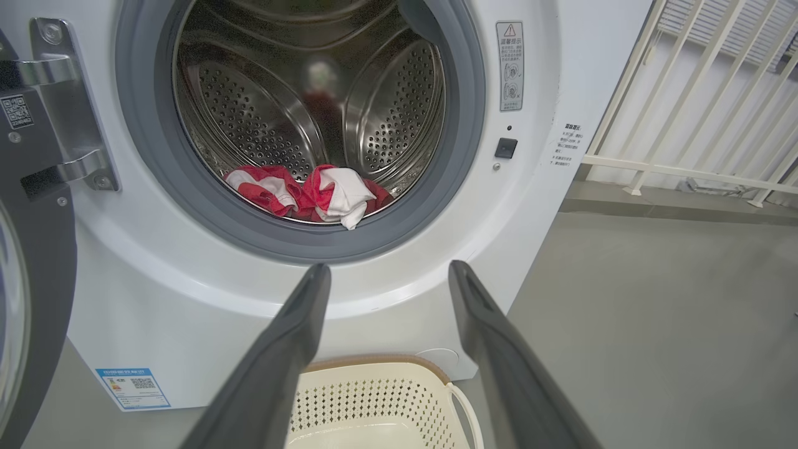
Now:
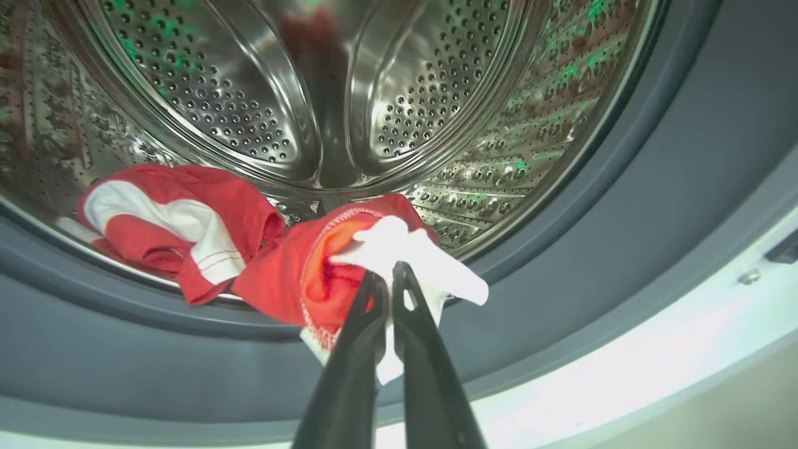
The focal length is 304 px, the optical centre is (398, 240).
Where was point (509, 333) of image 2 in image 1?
[429, 198]
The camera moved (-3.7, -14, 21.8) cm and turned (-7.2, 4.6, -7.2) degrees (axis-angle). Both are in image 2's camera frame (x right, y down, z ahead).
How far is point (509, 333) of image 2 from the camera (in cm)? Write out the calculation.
Same point in image 1: (429, 198)
Lens distortion: small
Corrected for the turn = (429, 198) rotated by (7.2, -4.6, 7.2) degrees = (413, 161)
Parallax in y = 161 - 333 = -172 px
Pixels from centre = 161 - 240 = -79 px
Depth = (focal length * move down - pixels from centre * move ahead) / parallax = (304 * (-14) - (-79) * 21.8) / (-172) = (-4256 - (-1722.2)) / (-172) = -2533.8 / (-172) = 14.7 cm
